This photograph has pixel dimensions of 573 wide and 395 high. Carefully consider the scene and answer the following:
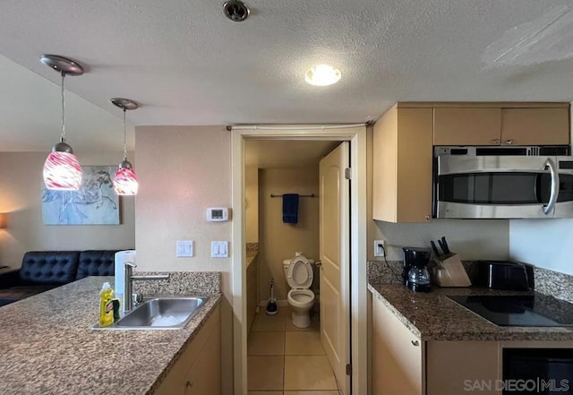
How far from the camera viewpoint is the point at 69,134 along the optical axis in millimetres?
2846

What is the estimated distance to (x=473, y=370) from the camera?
1203 millimetres

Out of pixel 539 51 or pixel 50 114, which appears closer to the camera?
pixel 539 51

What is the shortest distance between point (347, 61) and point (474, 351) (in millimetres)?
1404

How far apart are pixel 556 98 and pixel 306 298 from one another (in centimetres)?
285

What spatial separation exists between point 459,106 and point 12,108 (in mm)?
3277

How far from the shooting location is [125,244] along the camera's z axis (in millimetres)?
3705

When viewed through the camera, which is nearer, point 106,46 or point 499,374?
point 106,46

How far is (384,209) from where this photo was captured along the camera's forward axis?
1.68 meters

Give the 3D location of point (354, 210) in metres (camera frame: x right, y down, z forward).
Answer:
(0.50, 0.10, 1.90)

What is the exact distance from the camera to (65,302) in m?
1.74

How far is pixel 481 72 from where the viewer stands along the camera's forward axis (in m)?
1.16

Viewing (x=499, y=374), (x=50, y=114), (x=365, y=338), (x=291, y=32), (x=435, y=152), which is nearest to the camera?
(x=291, y=32)

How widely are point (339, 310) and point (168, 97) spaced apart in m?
1.92

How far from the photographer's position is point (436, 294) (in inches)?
64.1

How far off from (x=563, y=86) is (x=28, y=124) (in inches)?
159

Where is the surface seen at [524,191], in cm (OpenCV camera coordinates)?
(135, -4, 149)

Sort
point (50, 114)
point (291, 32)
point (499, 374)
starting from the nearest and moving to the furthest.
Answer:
point (291, 32) < point (499, 374) < point (50, 114)

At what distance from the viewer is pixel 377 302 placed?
1775 millimetres

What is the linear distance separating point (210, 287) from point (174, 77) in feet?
4.46

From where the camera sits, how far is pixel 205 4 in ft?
2.49

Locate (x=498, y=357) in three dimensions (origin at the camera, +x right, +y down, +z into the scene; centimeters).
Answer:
(97, 73, 119)

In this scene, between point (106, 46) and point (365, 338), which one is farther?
point (365, 338)
